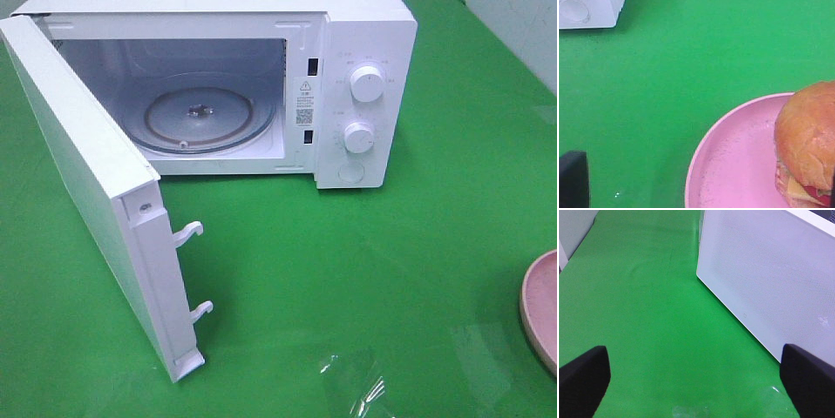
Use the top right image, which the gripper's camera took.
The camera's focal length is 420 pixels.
Q1. Tell me which of the surface at [644, 149] and the surface at [653, 18] is more distant from the lens.
A1. the surface at [653, 18]

Q2. Say which is more distant from the camera: the surface at [744, 191] or the surface at [717, 63].
A2. the surface at [717, 63]

Q3. The surface at [634, 154] is how far from the camera? [m]
A3. 0.416 m

Q4. Tell me the distance from the viewpoint to the surface at [821, 62]. [m]
A4. 0.470 m

Q5. Estimate depth: the surface at [635, 126]. [m]
A5. 0.435 m

Q6. Estimate the true distance between the surface at [717, 63] and the surface at [821, 62]. [m]
A6. 0.118 m

